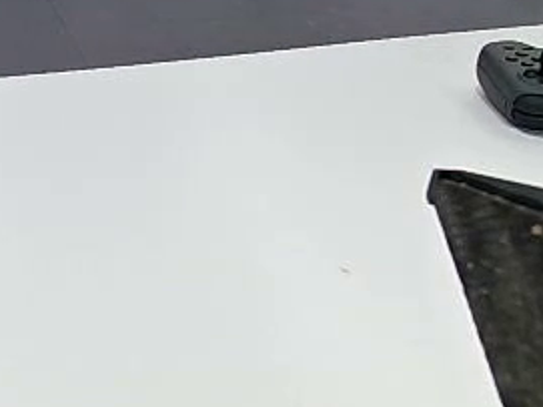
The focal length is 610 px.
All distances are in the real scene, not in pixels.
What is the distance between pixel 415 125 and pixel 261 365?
26.0cm

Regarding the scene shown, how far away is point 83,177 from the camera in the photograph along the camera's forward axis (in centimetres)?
35.9

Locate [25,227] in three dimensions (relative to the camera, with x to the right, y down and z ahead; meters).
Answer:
(-0.131, 0.014, 0.311)

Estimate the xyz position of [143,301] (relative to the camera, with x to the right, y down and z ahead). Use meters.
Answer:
(-0.059, 0.045, 0.279)

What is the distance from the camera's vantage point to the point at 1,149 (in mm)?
373

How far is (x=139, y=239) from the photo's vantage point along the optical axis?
0.32 metres

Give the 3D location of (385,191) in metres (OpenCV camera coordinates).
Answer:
(0.066, -0.008, 0.386)

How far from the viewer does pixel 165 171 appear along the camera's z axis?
37.4 cm

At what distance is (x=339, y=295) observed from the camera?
303 millimetres

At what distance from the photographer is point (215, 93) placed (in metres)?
0.48

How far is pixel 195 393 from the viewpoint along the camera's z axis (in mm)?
242

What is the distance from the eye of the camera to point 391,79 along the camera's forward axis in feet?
1.75

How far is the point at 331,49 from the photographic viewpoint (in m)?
0.59

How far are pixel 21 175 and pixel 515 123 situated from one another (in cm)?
34.9
